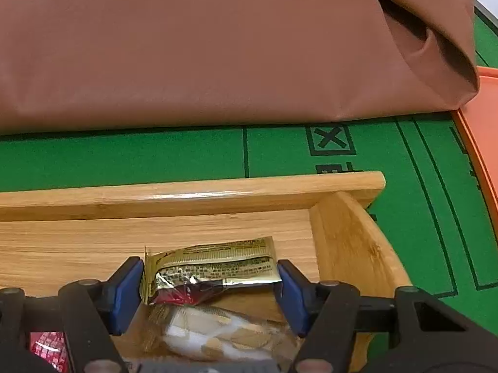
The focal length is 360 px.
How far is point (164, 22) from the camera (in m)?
0.26
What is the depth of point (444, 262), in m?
0.17
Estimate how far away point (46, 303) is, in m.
0.08
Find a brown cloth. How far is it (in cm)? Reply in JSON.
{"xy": [288, 12], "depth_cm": 25.9}
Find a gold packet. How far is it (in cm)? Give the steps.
Pixel: (191, 275)
Edges: (204, 245), (212, 297)
Size in the image = √((212 − 204)² + (297 − 245)²) = 53 px
Real size ≈ 2.2 cm
Distance = focal length × real size / size in the image = 360 × 2.2 / 53 = 14.9 cm
